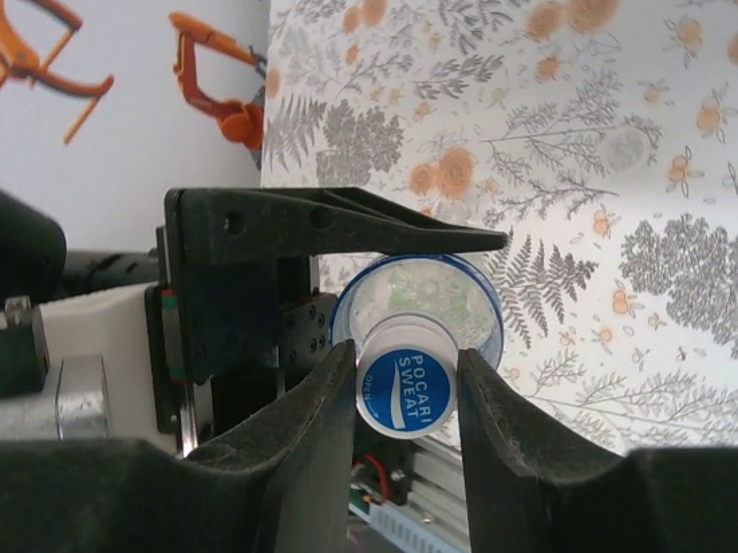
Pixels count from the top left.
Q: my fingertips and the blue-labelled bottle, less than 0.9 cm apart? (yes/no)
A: No
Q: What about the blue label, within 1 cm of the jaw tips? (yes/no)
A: No
